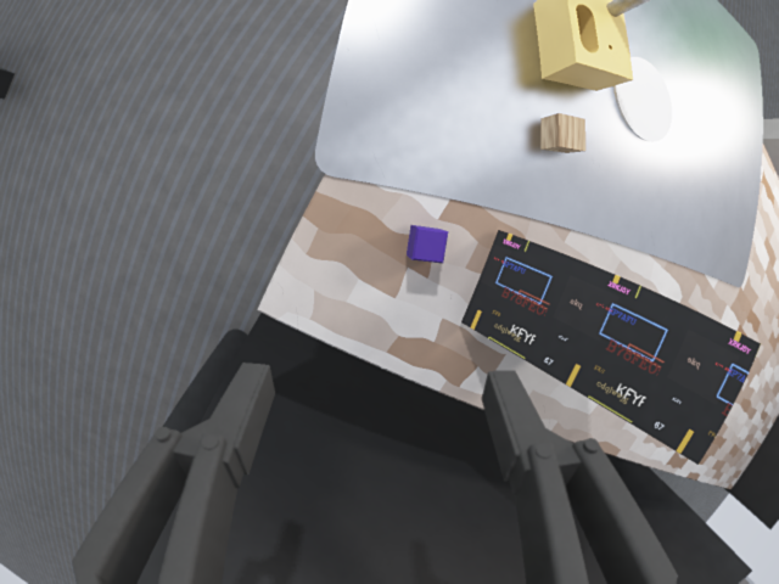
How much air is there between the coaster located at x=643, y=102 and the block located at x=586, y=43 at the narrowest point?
About 1.0 in.

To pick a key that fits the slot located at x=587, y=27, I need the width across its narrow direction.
About 0.8 in.

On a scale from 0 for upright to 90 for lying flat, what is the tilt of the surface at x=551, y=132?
About 0°.

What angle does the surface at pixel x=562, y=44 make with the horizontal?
About 90°.

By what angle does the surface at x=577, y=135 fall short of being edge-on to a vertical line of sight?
About 90°.

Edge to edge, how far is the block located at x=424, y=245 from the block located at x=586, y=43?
About 6.8 in.

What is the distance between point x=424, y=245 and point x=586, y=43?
About 9.2 in.

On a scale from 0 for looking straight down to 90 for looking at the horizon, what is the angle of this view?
About 17°.

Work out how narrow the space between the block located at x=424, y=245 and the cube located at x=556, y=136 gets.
About 4.7 in.

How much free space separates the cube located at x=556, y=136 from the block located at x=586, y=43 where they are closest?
About 1.5 in.

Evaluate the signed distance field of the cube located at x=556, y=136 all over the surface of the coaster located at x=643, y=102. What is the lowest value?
About 3.0 in.

